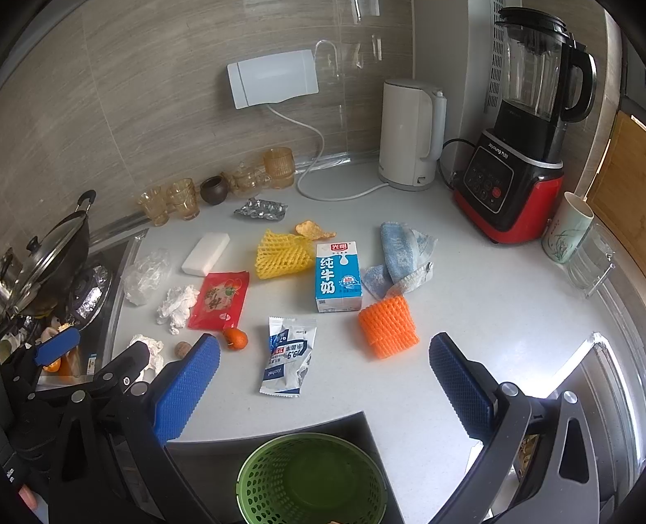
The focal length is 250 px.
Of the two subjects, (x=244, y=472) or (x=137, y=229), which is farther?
(x=137, y=229)

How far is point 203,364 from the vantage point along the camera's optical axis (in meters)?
0.094

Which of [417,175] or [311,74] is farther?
[417,175]

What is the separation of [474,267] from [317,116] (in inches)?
19.60

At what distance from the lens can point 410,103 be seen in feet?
1.362

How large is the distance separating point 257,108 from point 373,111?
300 mm

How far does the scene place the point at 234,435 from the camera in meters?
0.254

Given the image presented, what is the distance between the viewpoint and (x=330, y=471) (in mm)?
499

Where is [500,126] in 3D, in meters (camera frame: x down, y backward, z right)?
(-0.263, -0.348, 0.342)

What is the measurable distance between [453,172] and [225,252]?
0.560 metres

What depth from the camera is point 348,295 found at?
33.8 centimetres

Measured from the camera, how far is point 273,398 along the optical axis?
0.944 feet

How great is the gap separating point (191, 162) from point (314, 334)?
1.727ft

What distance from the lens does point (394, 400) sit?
0.273m

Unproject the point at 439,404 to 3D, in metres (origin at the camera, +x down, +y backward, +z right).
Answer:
(0.181, -0.259, 0.148)

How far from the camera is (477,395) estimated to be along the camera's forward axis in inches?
2.55

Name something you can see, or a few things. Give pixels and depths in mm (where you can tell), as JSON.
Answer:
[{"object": "wipe packet", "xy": [288, 356], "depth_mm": 305}, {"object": "green basket", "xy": [312, 483]}, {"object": "milk carton", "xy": [338, 278], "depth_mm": 359}, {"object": "orange foam net", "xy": [388, 325]}]

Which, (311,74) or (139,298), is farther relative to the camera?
(311,74)
